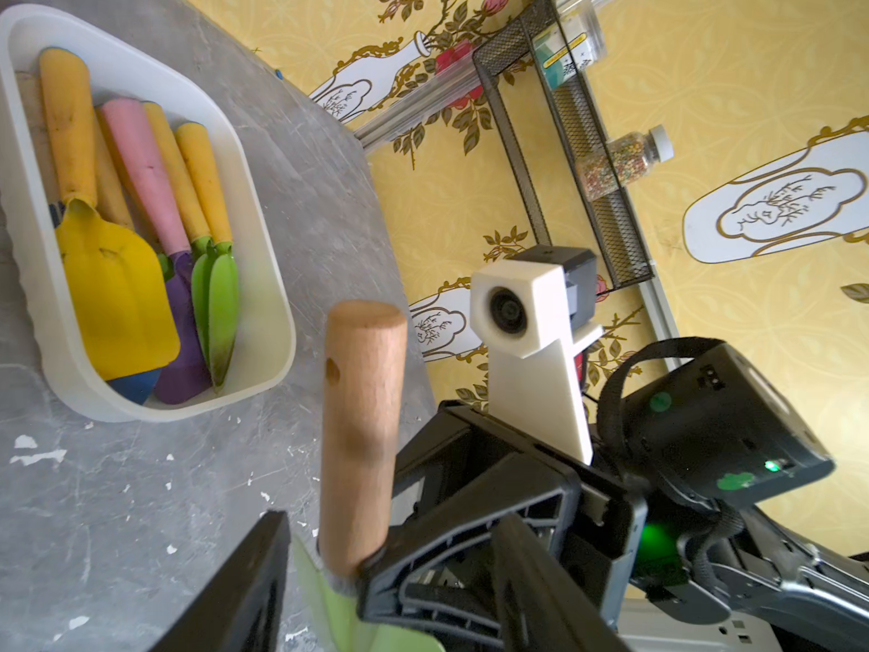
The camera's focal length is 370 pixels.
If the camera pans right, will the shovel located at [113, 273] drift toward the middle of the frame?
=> no
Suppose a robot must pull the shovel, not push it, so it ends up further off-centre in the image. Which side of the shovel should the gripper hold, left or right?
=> left
